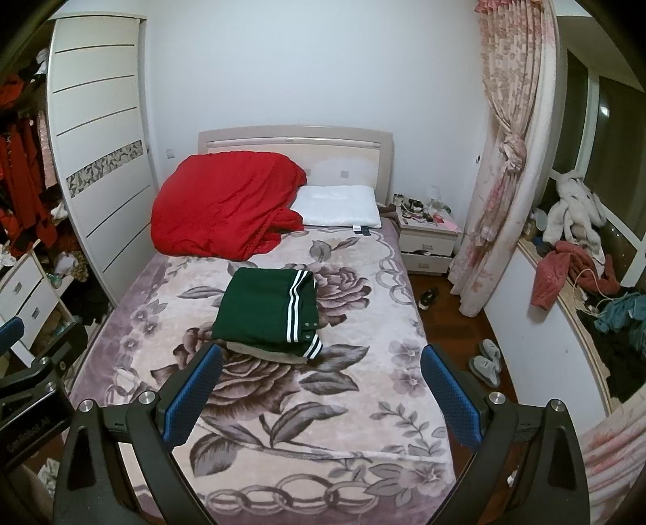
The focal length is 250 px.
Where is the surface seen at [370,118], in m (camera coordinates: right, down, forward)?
(0.269, -0.905, 1.244)

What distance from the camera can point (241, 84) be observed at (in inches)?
43.05

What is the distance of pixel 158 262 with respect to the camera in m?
1.17

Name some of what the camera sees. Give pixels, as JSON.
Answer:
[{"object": "floral blanket", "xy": [343, 387]}]

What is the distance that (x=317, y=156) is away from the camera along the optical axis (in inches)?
55.35

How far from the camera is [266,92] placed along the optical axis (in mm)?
1142

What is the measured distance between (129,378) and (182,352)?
11.45 inches

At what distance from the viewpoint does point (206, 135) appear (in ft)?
4.18

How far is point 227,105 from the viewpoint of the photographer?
117.8 centimetres

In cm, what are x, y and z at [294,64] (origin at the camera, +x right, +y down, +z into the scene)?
(-16.7, -117.4, 102.4)

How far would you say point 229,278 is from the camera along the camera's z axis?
1.17 m

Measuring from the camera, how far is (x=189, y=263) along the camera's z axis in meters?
1.20

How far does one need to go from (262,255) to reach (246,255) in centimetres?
8.4

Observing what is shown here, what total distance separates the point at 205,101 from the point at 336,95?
81.6cm

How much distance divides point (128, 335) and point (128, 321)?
0.271ft
